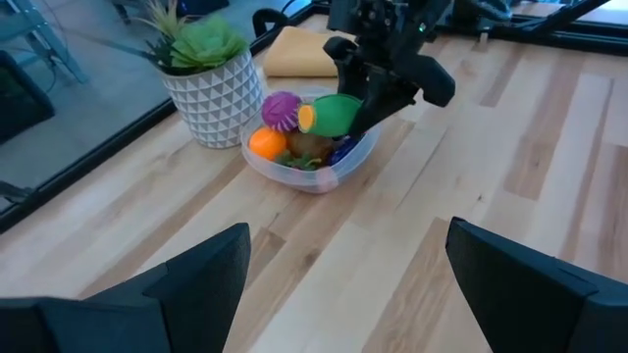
sideways move needed to align with the striped purple toy located at (280,107)? Reply in plain English.
Answer:
Taken left-right from the claw, the striped purple toy located at (280,107) is located 5.8 centimeters left.
Please report the distance between the lens and the orange fruit located at (267,142). Reply in plain English.
Answer:
In this image, the depth of the orange fruit located at (267,142) is roughly 41.9 centimeters.
What's the approach-axis offset to the striped purple toy located at (280,107) from the fingertips? Reply in plain English.
Answer:
The forward distance from the fingertips along the approach axis to the striped purple toy located at (280,107) is 31.4 centimeters.
The orange fruit located at (267,142) right of the gripper? True or false?
Answer:
False
